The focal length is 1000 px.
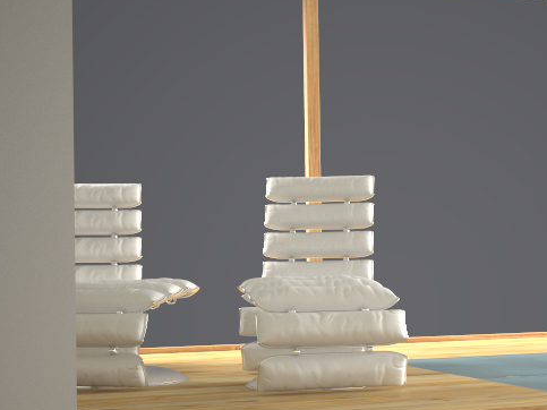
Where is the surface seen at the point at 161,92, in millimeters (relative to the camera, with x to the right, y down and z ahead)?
(-660, -668, 6163)

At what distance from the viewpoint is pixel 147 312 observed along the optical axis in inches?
238

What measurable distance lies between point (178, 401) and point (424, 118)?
359 cm

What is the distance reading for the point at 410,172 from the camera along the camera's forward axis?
6576 mm

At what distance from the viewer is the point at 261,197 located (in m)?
6.28

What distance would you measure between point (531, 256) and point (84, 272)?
309 centimetres

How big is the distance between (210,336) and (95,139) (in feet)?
4.40

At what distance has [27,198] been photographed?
53cm

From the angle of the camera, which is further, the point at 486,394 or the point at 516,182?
the point at 516,182

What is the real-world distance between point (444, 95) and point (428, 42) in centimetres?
37

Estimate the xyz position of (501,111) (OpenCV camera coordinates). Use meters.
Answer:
(1.56, -0.64, 6.79)

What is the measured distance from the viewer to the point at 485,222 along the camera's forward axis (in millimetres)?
6700

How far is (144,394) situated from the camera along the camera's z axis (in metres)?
3.80

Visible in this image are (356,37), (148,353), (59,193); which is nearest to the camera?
(59,193)

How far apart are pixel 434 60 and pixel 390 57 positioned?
32 cm

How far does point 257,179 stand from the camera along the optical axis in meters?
6.29

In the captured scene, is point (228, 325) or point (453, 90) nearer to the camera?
point (228, 325)

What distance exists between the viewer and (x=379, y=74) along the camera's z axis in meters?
6.57

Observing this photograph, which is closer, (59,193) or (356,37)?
(59,193)

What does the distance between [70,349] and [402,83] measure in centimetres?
622

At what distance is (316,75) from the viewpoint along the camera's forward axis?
6.42 metres

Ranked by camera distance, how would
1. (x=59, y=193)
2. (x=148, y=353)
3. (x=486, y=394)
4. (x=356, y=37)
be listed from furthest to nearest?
(x=356, y=37)
(x=148, y=353)
(x=486, y=394)
(x=59, y=193)

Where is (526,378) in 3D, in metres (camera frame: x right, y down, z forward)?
(1.03, 0.71, 3.98)
